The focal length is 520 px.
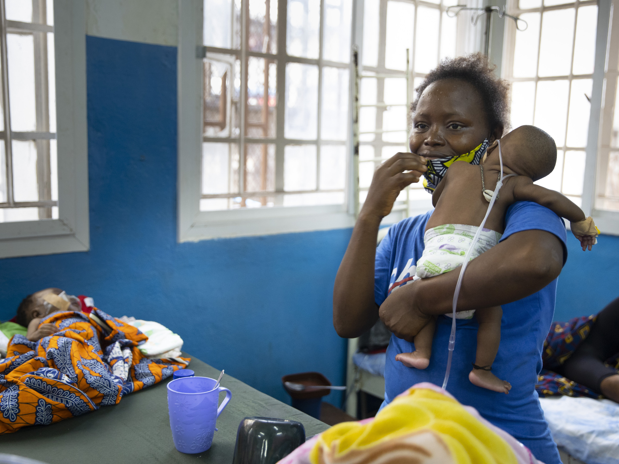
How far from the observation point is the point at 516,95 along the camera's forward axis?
3799 mm

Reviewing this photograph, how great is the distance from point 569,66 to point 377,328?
7.12 feet

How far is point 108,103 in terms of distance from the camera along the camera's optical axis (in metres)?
2.19

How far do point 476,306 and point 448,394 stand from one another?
38 centimetres

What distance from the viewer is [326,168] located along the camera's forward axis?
10.2 ft

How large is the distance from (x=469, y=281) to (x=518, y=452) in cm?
40

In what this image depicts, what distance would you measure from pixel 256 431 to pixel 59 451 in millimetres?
491

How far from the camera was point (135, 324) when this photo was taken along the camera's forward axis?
6.59 feet

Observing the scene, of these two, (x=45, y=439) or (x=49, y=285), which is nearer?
(x=45, y=439)

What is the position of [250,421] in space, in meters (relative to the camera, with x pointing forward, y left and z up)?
(1.09, 0.12, -0.40)

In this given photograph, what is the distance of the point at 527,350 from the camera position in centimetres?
108

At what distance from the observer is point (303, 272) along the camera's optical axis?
9.71ft

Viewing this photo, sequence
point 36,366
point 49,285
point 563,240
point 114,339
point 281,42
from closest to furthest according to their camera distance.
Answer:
point 563,240 → point 36,366 → point 114,339 → point 49,285 → point 281,42

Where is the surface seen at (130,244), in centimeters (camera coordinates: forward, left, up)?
(232, 79, -5)

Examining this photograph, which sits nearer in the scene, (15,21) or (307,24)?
(15,21)

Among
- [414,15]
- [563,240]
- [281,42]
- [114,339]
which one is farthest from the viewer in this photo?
[414,15]

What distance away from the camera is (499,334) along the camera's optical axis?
1.05m

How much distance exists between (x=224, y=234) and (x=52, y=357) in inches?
49.0

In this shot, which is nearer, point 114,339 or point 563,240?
point 563,240

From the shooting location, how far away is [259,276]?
110 inches

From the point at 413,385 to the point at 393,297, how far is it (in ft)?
0.61

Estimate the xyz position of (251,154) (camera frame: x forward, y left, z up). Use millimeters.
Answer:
(2777, 307, 412)

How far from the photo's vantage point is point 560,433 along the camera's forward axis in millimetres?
2135
